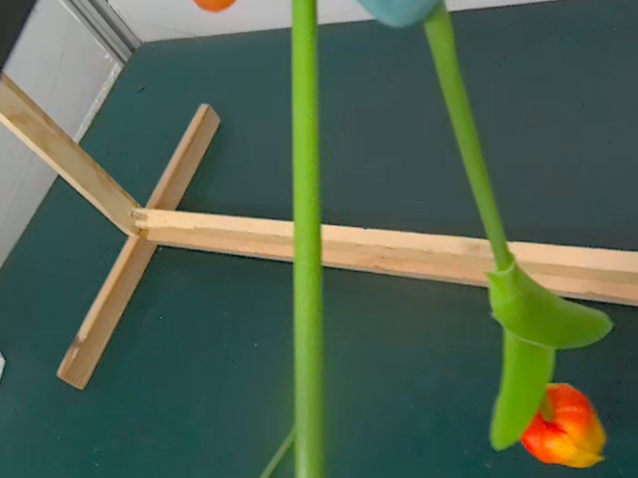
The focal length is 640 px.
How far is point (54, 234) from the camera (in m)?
0.675
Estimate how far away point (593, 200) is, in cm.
41.7
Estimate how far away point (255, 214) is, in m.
0.555
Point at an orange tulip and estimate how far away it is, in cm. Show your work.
Pixel: (565, 436)
Edge pixels: (554, 463), (587, 399)
Apparent size = √((587 − 554)² + (463 − 399)²) = 72 px
Physical size ≈ 3.5 cm
Distance = focal length × physical size / apparent size = 640 × 3.5 / 72 = 31.1 cm
